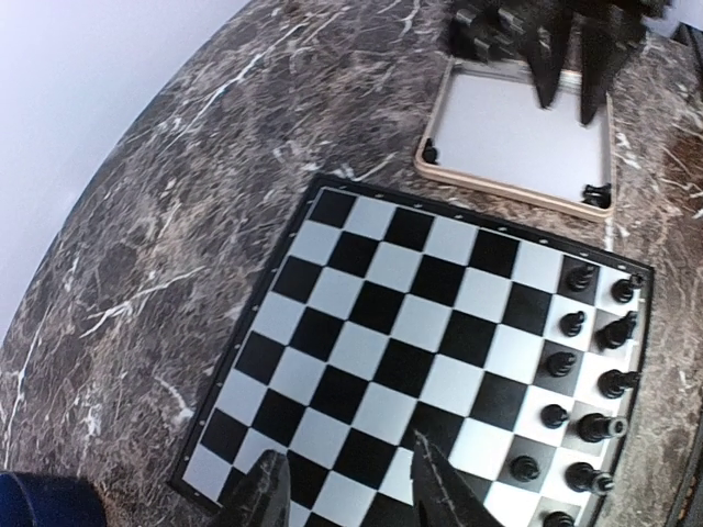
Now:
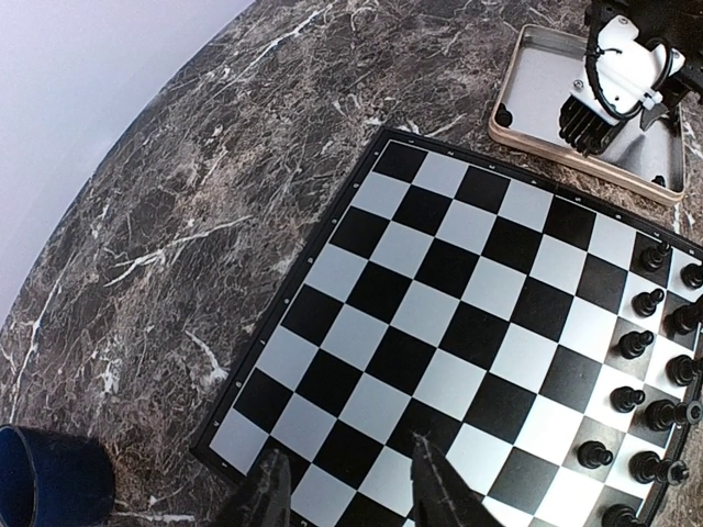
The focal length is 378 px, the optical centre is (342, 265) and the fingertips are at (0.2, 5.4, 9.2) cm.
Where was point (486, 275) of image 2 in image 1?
[413, 311]
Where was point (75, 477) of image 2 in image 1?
[69, 513]
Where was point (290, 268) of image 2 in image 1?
[240, 314]
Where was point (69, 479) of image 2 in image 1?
[65, 516]
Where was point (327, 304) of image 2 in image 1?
[272, 348]
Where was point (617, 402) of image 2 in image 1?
[546, 419]
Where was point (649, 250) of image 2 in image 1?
[573, 272]
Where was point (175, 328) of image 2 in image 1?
[145, 374]
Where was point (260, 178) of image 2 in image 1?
[211, 229]
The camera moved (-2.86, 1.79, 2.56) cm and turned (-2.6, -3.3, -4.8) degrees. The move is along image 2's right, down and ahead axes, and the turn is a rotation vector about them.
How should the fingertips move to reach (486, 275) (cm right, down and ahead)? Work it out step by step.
Match in image 1: (413, 311)
Lens distortion: too large to triangulate
Depth: about 21.7 cm
Right of the camera: about 8.7 cm
Down from the camera: about 0.6 cm
From the fingertips = (right, down, depth) - fingertips = (8.7, 0.6, 21.7) - (0.2, 5.4, 9.2) = (8.5, -4.8, 12.5) cm
Between the fingers? no
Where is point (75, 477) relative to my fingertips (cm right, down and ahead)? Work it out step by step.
Match in image 1: (69, 513)
Lens distortion: too large to triangulate
Depth: about 20.1 cm
Right of the camera: about -20.0 cm
Down from the camera: about 15.8 cm
From the fingertips = (right, down, depth) - fingertips = (-20.0, 15.8, 20.1) - (0.2, 5.4, 9.2) = (-20.2, 10.4, 10.9) cm
Between the fingers? no
